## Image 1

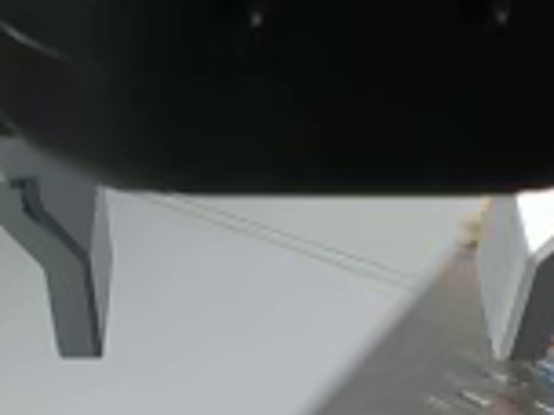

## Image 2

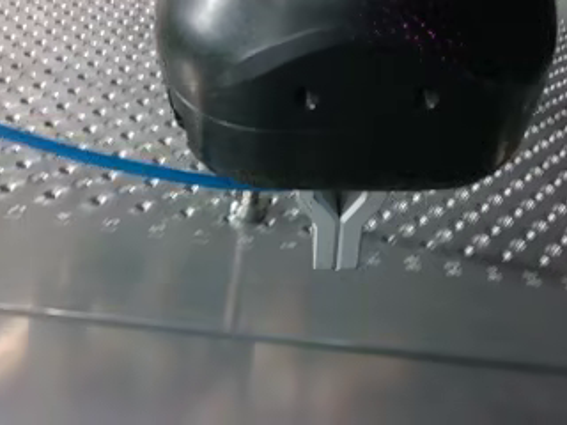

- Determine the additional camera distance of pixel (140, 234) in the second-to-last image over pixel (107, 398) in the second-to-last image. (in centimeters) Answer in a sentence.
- Taking pixel (107, 398) in the second-to-last image as the reference, pixel (140, 234) in the second-to-last image is farther away by 32 cm.
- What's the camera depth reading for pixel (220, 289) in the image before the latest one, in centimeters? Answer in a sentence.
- Pixel (220, 289) in the image before the latest one is at a depth of 170 cm.
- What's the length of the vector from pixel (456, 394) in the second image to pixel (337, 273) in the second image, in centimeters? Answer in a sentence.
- The actual distance between pixel (456, 394) in the second image and pixel (337, 273) in the second image is close to 7 cm.
